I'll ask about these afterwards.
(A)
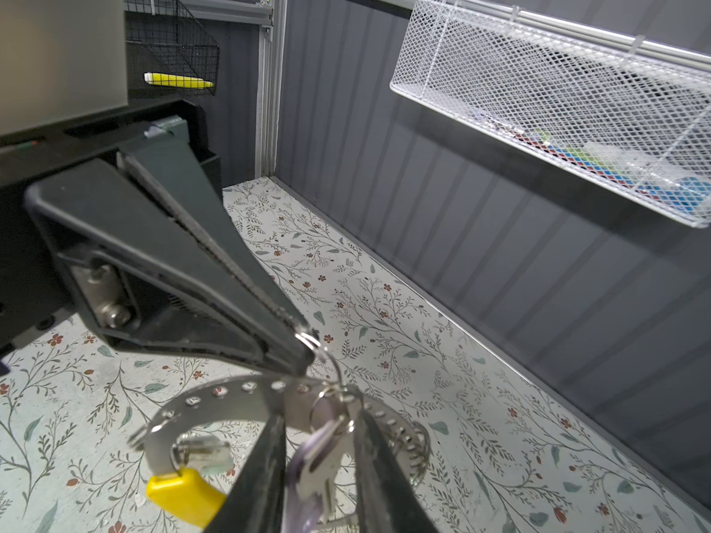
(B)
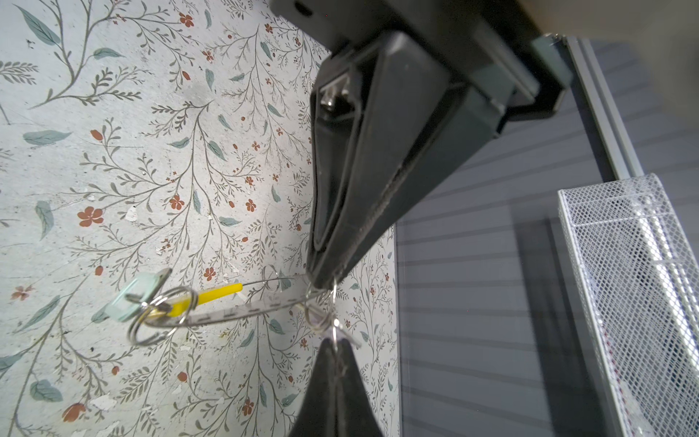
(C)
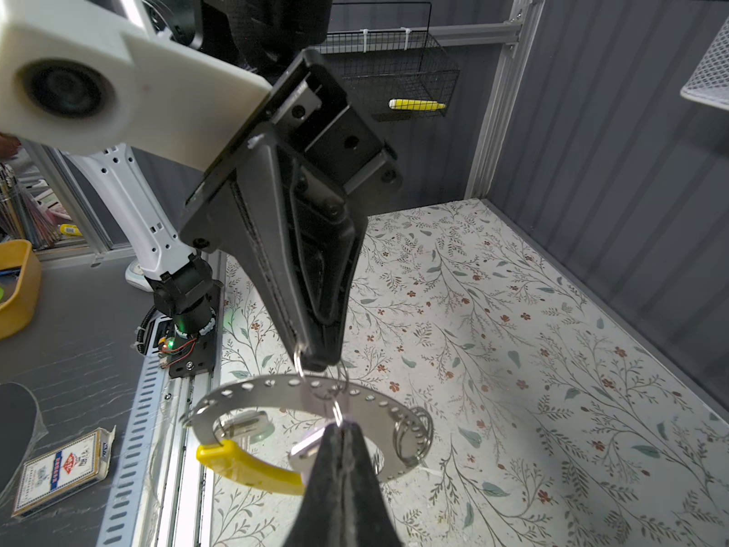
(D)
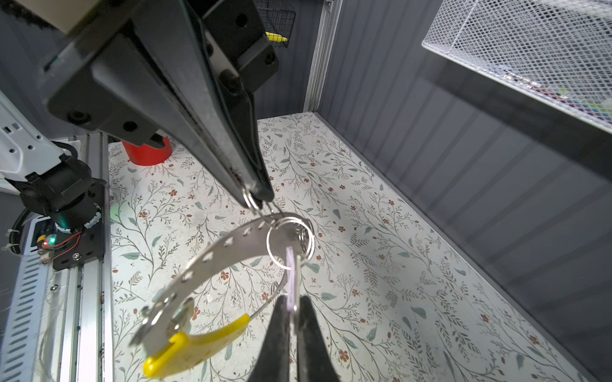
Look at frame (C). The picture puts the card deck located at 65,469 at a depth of 0.371 m.
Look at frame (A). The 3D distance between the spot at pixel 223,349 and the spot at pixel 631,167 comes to 0.451 m.
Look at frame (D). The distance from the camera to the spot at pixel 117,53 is 0.082 m.
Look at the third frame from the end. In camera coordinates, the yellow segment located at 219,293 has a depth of 0.298 m.
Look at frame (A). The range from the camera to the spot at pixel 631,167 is 0.361 m.
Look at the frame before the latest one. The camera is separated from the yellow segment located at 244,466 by 0.128 m.
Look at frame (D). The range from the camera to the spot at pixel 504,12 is 0.337 m.
